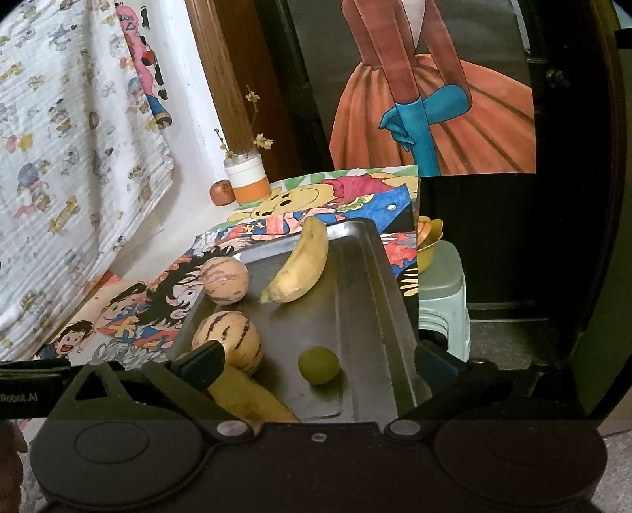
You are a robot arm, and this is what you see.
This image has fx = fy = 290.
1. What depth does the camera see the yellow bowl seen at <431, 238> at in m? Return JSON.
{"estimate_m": 0.660}
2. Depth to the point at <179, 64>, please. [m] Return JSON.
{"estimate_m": 0.548}
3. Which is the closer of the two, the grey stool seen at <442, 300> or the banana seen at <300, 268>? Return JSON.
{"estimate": "banana"}
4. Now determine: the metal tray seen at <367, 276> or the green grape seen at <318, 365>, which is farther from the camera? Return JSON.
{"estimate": "metal tray"}
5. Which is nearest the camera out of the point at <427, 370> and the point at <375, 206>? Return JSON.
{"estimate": "point at <427, 370>"}
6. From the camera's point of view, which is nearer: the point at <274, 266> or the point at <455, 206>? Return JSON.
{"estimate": "point at <274, 266>"}
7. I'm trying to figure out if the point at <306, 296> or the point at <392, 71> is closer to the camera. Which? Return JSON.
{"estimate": "point at <306, 296>"}
